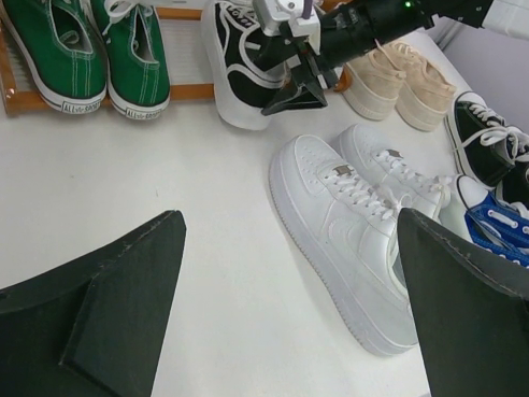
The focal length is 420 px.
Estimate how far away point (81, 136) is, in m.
0.46
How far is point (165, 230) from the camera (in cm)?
12.8
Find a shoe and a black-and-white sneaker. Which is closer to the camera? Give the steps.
Shoe: pixel (43, 6), depth: about 43.7 cm
Black-and-white sneaker: pixel (232, 36), depth: about 52.0 cm
Comparison: 43.7 < 52.0
Answer: shoe
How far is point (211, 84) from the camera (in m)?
0.56
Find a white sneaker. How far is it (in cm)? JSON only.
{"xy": [361, 144], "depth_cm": 57.0}
